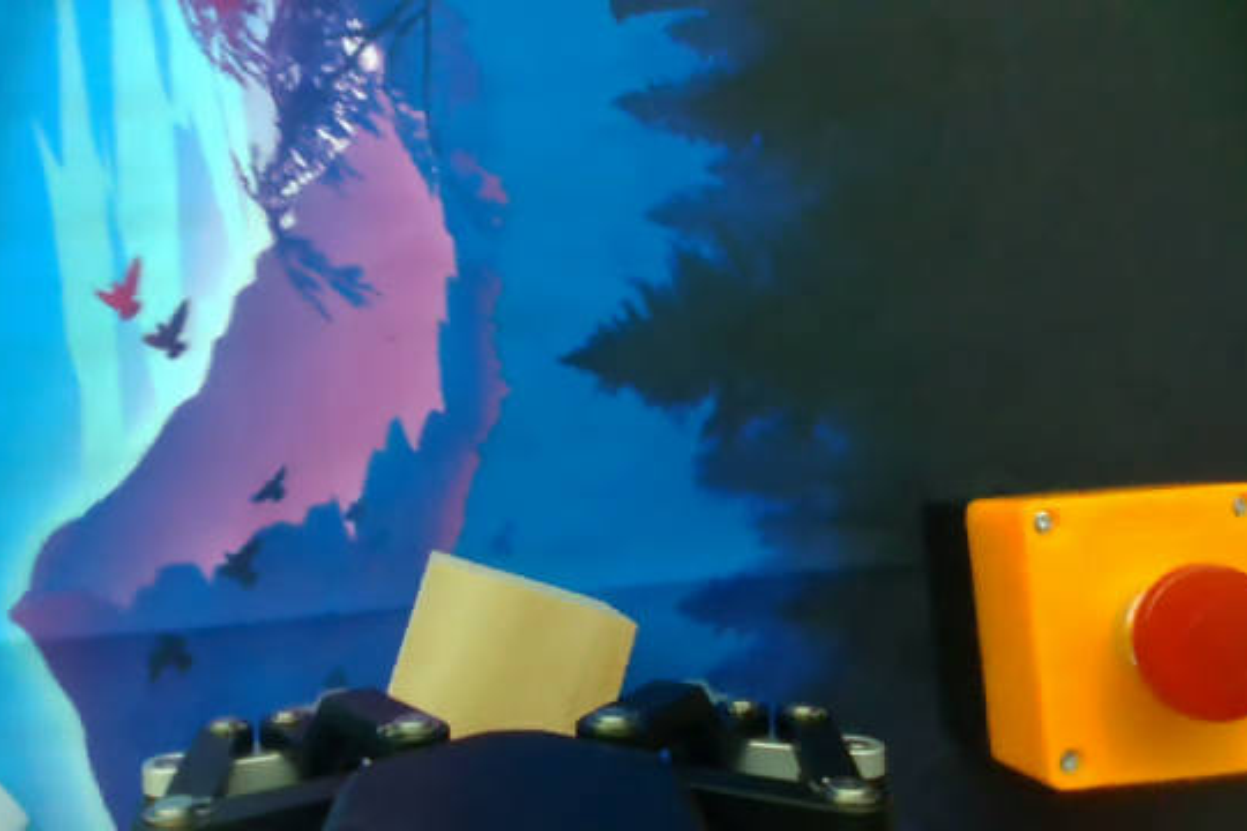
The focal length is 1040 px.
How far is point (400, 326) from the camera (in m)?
0.340
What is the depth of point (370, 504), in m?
0.334
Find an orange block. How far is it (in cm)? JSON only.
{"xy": [1102, 716], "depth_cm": 28.0}
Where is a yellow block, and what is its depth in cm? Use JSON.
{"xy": [516, 647], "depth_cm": 27.9}
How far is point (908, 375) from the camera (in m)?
0.350
